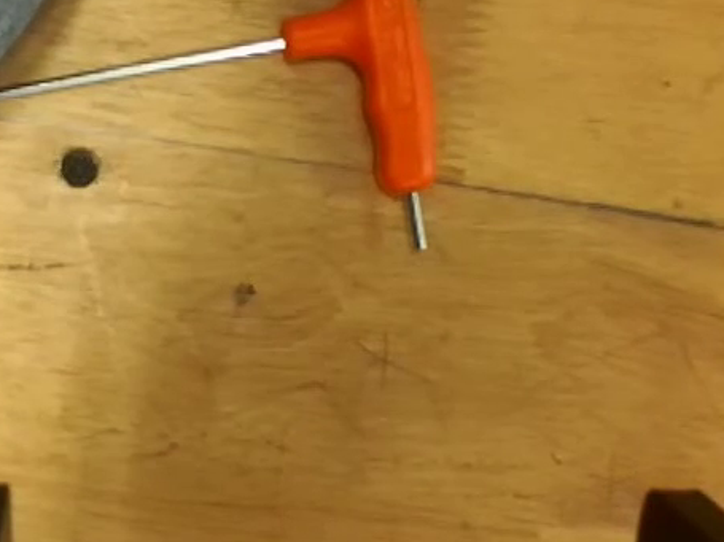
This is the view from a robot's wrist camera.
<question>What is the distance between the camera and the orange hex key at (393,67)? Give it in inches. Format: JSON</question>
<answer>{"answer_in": 10.6}</answer>
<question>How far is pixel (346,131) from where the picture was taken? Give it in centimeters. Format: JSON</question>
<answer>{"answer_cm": 28.2}</answer>
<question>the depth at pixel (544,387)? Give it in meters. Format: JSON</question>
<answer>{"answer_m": 0.292}</answer>
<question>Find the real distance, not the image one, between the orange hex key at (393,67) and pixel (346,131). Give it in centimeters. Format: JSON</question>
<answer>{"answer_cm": 2.0}</answer>
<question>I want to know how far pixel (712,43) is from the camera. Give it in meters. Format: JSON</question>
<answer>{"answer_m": 0.297}</answer>
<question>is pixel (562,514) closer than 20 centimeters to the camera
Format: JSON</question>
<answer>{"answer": false}</answer>
